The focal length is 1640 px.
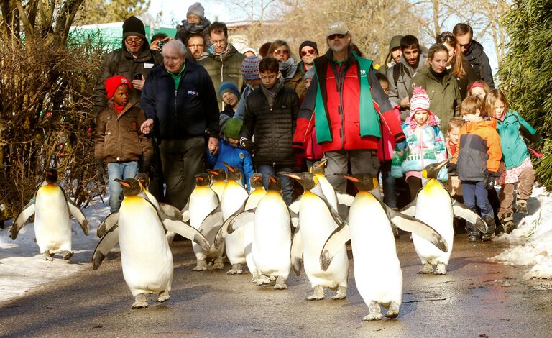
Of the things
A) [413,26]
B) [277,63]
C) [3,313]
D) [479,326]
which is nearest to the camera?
[479,326]

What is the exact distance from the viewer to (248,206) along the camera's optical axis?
562 inches

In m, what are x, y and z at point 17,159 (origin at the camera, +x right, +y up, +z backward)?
(-3.10, 0.12, -19.72)

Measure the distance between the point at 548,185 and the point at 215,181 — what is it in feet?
26.2

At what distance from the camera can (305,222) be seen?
39.3ft

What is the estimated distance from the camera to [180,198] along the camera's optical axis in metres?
18.9

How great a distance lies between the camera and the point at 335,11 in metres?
69.2

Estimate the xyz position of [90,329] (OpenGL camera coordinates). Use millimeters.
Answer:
(-1138, -984, -10078)

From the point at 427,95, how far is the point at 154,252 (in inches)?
313

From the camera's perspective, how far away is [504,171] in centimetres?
1947

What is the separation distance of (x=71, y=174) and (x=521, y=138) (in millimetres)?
5691

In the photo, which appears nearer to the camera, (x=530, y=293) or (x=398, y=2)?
(x=530, y=293)

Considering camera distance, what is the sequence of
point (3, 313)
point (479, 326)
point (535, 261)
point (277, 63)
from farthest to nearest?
point (277, 63), point (535, 261), point (3, 313), point (479, 326)

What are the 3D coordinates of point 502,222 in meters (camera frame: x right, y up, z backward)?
(2.60, -0.62, -18.89)

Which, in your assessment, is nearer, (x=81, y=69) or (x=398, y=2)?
(x=81, y=69)

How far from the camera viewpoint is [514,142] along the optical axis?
19750 millimetres

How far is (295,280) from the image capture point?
13945 mm

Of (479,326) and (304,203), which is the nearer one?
(479,326)

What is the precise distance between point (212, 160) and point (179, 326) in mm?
9764

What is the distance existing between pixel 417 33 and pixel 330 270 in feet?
196

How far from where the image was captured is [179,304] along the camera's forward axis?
11820 mm

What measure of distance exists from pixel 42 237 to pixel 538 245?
15.8ft

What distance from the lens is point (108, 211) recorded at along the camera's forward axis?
23062 millimetres
